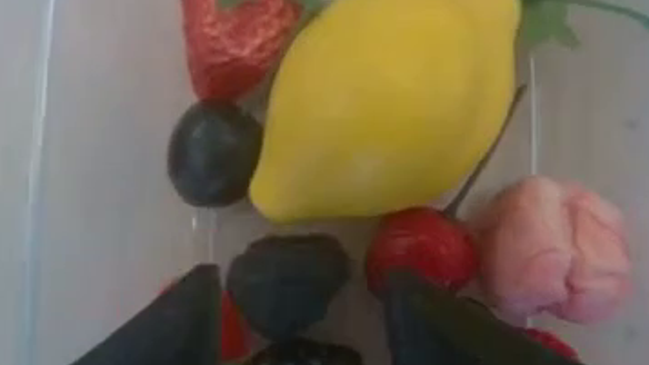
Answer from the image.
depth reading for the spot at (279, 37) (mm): 114
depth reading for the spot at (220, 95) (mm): 122
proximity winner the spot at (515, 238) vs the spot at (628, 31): spot at (515, 238)
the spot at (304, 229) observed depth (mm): 122
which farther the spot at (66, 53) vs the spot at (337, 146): spot at (66, 53)
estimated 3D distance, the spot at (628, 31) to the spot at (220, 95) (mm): 84
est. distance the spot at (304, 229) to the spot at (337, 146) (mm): 30
